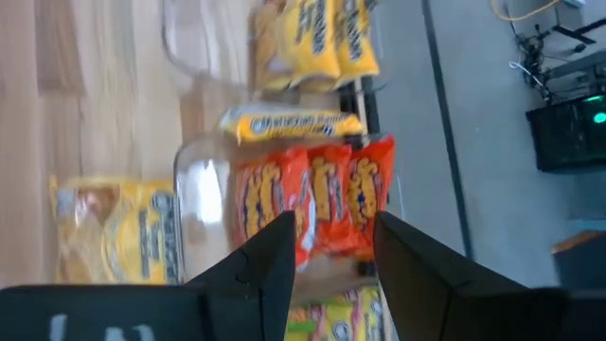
Q1. Imagine sliding the red-orange packet near (272,178) to where the lime-chili Maruchan packet near (258,122) is: how far left/right, up/down and forward/back does it go, by the camera's axes? I need it in inches. No need to be exact.
A1. 0 inches to the left, 2 inches up and 1 inch back

Q2. quick one: in the image, would the yellow packet near (115,213) go down or up to get to the lime-chili Maruchan packet near (258,122)?
A2. up

Q3. Does the lime-chili Maruchan packet near (258,122) stay within the width that fits between gripper fingers opened to 0.71 inches? (Y/N)
A3. N

Q4. Moving the yellow packet near (115,213) toward the red-orange packet near (272,178): is that a move to the left or to the right in this view?
A4. right

